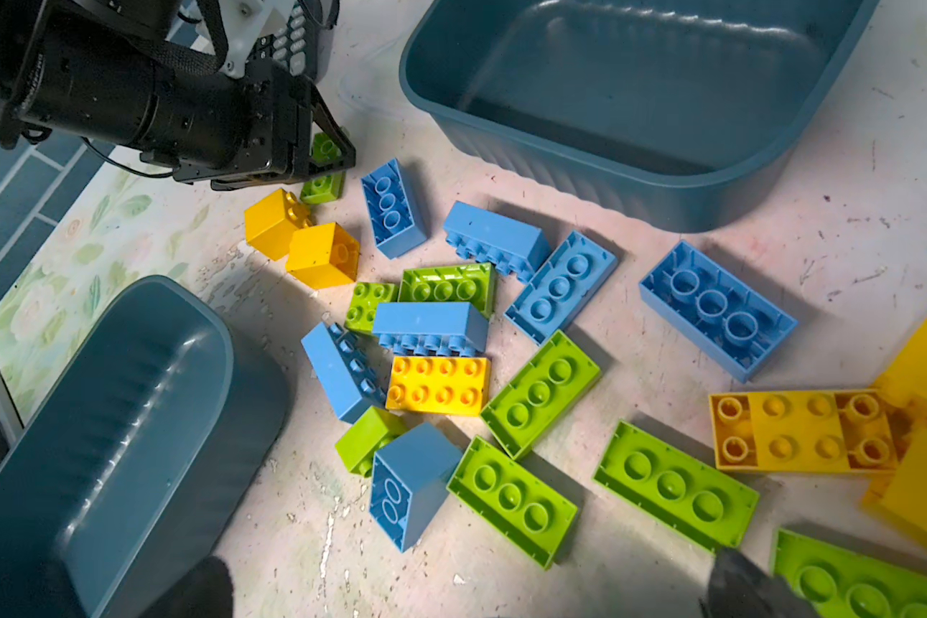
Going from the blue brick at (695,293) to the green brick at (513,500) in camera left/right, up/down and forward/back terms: 8.9 centimetres left, 10.0 centimetres down and 0.9 centimetres forward.
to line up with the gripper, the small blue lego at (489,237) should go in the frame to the left.
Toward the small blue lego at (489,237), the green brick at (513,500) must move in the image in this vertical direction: up.
